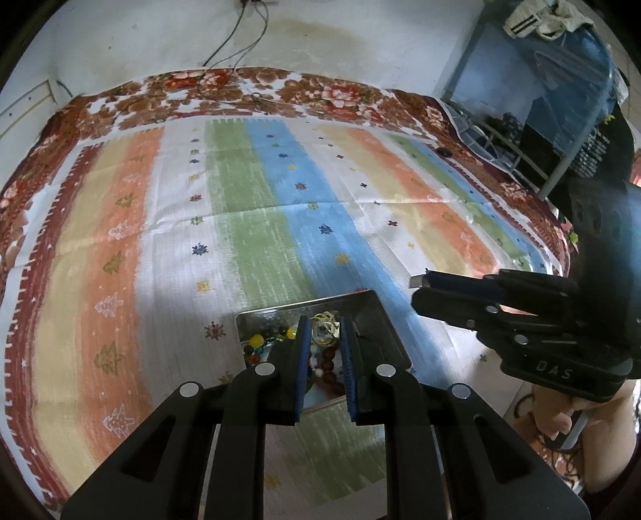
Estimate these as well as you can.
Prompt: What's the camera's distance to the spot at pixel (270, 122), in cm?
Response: around 60.3 centimetres

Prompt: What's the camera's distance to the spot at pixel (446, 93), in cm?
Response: around 113.9 centimetres

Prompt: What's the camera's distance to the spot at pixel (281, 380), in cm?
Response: around 7.7 centimetres

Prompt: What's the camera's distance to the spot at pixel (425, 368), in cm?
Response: around 26.9 centimetres

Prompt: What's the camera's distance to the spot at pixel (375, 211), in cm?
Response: around 45.3 centimetres

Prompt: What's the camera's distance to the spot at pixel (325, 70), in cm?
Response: around 89.3 centimetres

